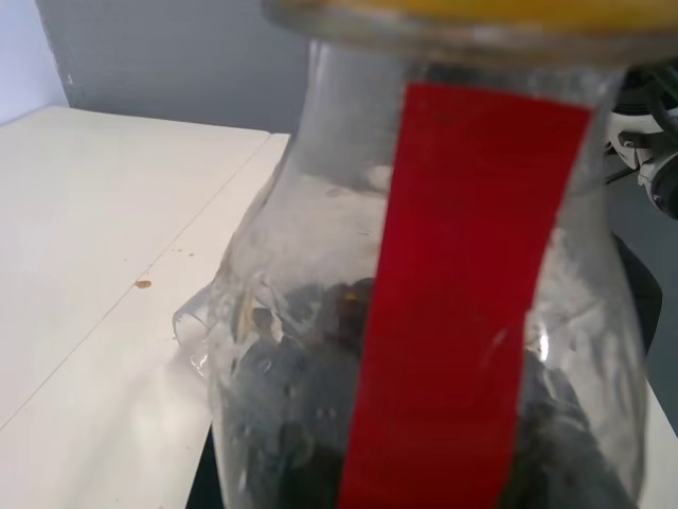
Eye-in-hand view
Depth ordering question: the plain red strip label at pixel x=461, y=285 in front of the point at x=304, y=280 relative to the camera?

Yes

